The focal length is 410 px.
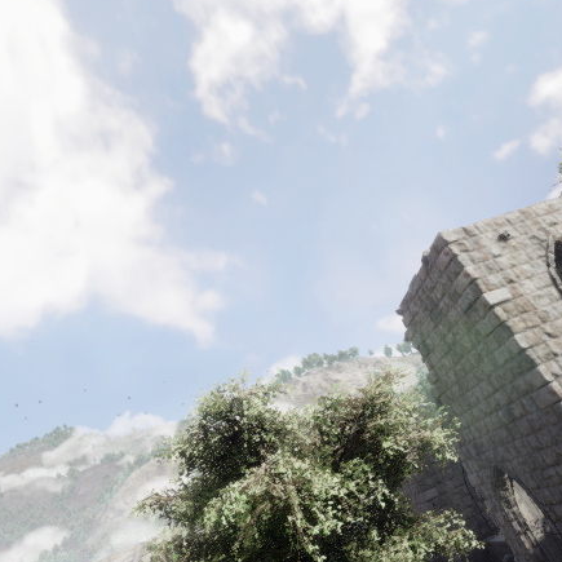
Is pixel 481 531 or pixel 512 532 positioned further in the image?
pixel 481 531

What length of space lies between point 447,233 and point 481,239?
94 cm

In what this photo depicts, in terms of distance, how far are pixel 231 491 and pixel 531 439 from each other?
8647 millimetres

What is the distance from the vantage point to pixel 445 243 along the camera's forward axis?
11.1 metres

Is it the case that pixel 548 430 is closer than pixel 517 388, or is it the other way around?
pixel 548 430

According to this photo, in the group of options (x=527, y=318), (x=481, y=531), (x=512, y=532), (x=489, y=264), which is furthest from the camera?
(x=481, y=531)

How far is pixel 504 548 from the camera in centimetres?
1448

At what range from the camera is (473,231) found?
1139cm

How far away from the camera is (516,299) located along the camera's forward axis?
10.2 m

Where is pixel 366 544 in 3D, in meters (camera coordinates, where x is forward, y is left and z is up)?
(6.53, -1.40, -4.35)

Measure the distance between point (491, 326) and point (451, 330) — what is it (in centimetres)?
181

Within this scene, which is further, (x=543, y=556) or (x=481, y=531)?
(x=481, y=531)

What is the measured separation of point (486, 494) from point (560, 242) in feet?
26.5

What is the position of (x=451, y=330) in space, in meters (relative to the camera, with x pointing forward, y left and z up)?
(11.97, -5.05, -1.49)

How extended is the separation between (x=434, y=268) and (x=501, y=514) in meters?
7.91

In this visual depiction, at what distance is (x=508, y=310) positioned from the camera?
10006 millimetres

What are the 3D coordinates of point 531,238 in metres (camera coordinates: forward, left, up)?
(11.34, -7.00, 1.16)

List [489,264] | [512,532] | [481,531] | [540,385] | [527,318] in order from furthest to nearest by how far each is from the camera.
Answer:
[481,531], [512,532], [489,264], [527,318], [540,385]

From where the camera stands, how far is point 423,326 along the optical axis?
528 inches

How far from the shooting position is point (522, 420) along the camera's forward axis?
1012cm

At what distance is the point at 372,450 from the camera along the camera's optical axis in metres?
6.92

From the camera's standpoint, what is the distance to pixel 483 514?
1678 cm

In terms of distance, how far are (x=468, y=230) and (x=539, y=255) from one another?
6.47 feet
